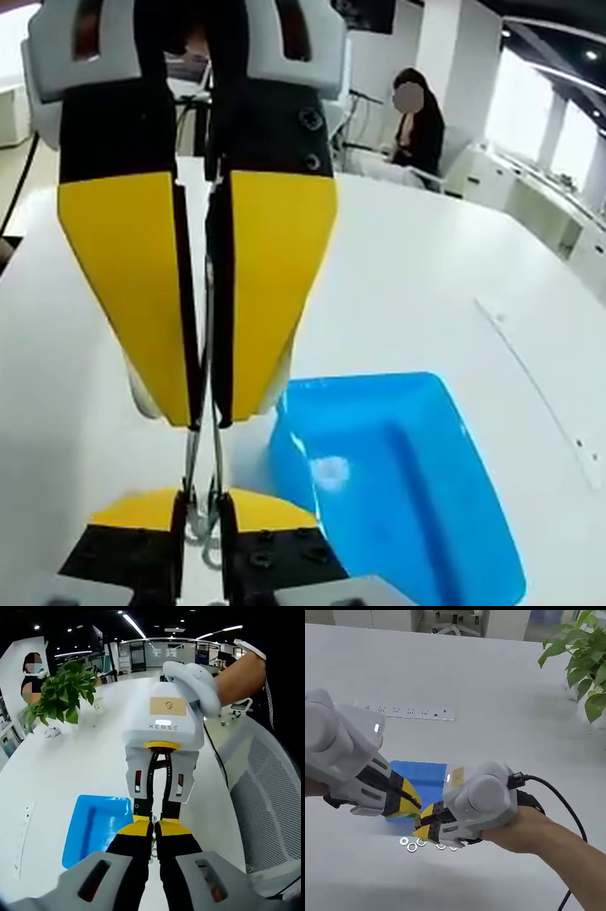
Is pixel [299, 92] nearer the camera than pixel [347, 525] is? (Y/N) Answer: Y
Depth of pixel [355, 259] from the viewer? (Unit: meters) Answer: It's roughly 0.460 meters from the lens.
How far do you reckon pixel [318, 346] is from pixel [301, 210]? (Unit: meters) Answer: Estimated: 0.254 meters.
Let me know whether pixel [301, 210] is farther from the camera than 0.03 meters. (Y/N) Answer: Y
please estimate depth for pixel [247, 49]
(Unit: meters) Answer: 0.066 meters from the camera.
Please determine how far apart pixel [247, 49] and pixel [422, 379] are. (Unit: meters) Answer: That's roughly 0.223 meters.
